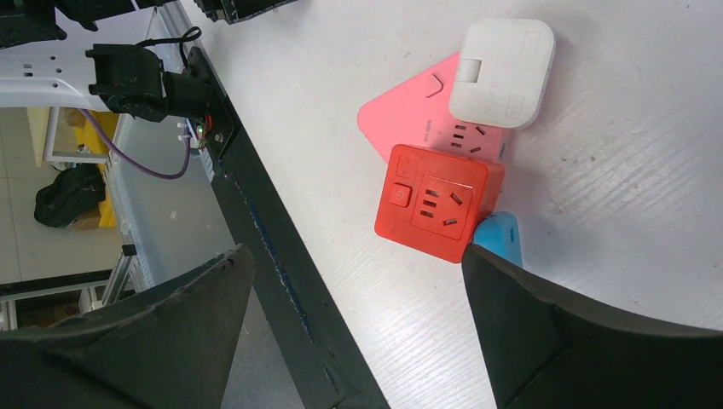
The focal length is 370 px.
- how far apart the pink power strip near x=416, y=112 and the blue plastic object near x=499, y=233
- 11.8 cm
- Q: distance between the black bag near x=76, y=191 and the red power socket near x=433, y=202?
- 310.8 cm
